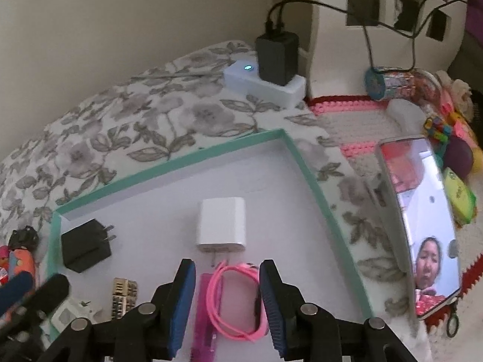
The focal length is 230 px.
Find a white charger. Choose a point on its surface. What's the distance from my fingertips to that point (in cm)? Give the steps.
Where the fingertips would meet: at (226, 268), depth ≈ 12.9 cm
White charger: at (221, 225), depth ≈ 18.8 cm
Ahead = object depth − fingertip depth = 18.8 − 12.9 = 5.9 cm
Right of the fingertips ≈ -0.4 cm
Down from the fingertips ≈ -1.9 cm
Distance = √(ahead² + right² + down²) = √(5.9² + (-0.4)² + (-1.9)²) = 6.2 cm
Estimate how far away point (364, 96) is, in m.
0.284
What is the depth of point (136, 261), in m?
0.216
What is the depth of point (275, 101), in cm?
28.7
